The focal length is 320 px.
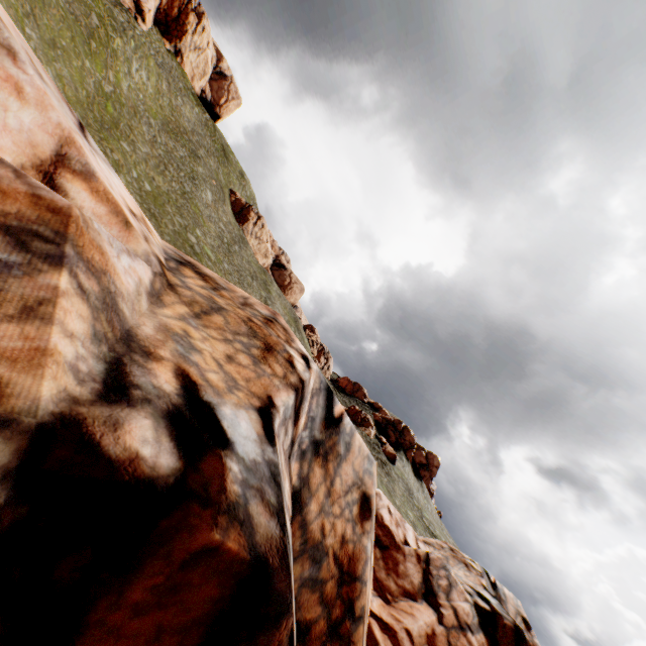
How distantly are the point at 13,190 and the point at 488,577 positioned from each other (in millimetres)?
21704

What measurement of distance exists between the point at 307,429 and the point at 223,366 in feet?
8.14

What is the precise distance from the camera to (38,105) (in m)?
3.13

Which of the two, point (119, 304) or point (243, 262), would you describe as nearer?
point (119, 304)

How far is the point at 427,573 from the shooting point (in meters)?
12.4

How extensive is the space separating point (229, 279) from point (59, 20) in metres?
22.3

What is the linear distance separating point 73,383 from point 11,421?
0.44m

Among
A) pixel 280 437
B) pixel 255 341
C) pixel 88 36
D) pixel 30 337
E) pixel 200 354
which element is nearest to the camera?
pixel 30 337

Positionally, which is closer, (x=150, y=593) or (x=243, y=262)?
(x=150, y=593)

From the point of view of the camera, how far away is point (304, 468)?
558cm

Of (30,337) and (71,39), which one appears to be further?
(71,39)

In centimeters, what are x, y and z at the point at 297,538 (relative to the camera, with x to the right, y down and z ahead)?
(-41, 344, 516)

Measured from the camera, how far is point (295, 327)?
54.2 meters

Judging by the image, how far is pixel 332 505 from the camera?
19.4ft

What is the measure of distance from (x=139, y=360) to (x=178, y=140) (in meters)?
52.0

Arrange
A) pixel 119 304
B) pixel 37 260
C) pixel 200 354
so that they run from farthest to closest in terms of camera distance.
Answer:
pixel 200 354 → pixel 119 304 → pixel 37 260

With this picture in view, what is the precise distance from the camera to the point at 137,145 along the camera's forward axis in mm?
30594

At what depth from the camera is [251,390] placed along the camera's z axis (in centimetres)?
402

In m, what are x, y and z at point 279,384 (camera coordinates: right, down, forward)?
(-0.62, 0.87, 4.58)

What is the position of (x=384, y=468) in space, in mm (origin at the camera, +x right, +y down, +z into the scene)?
(9441, 22550, 49938)

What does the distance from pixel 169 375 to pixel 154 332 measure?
59cm

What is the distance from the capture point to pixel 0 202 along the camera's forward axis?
2291 mm

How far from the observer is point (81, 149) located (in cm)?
346
